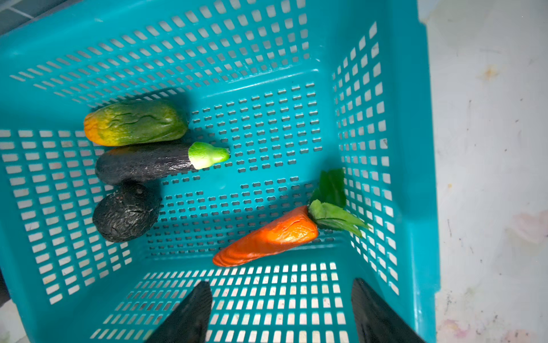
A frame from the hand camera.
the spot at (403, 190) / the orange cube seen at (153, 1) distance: no orange cube in this image
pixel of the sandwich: not in this picture
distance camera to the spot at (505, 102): 18 cm
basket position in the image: (411, 149)
